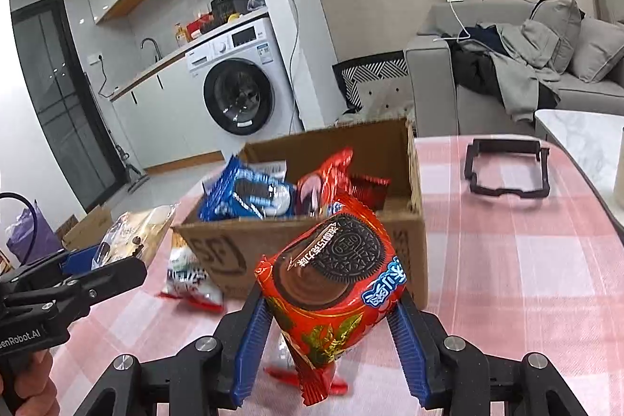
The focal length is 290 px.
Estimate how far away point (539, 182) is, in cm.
31.7
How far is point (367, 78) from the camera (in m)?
1.829
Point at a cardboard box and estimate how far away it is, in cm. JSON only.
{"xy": [229, 247], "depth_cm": 23.5}
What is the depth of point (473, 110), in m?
1.159
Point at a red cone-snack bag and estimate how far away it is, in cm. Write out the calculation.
Pixel: (338, 279)
Edge pixels: (284, 336), (391, 245)
Size in the image = √((391 - 284)² + (336 - 245)²) = 140 px
True size ≈ 5.1 cm
Depth = focal length · true size / size in the image = 290 · 5.1 / 140 = 10.6 cm
